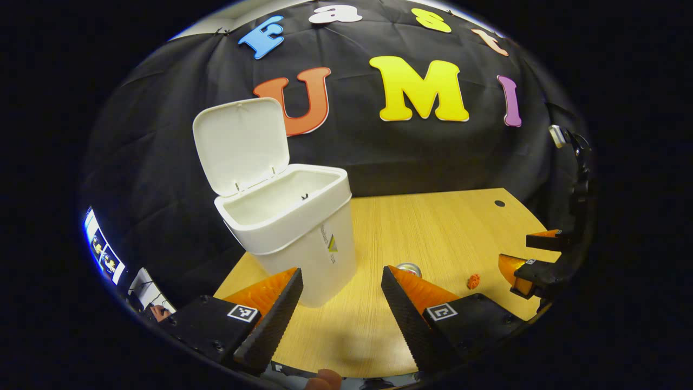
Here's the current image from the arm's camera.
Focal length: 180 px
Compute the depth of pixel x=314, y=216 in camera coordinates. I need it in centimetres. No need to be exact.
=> 22 centimetres
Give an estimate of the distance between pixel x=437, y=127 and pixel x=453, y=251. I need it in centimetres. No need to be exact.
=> 47 centimetres
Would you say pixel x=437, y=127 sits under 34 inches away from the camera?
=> yes
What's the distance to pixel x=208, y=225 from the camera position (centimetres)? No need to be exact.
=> 59 centimetres
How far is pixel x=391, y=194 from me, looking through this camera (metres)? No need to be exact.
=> 0.66 metres
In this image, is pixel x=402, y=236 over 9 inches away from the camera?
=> yes
